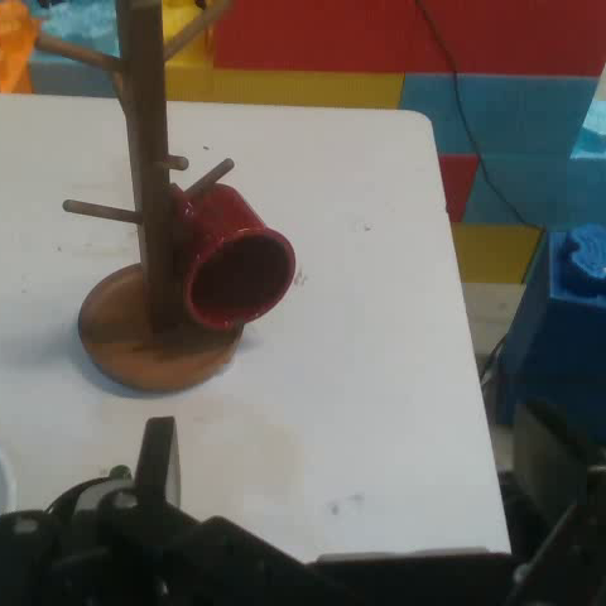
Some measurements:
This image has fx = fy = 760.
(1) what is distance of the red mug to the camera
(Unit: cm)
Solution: 66 cm
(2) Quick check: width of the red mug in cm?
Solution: 9 cm
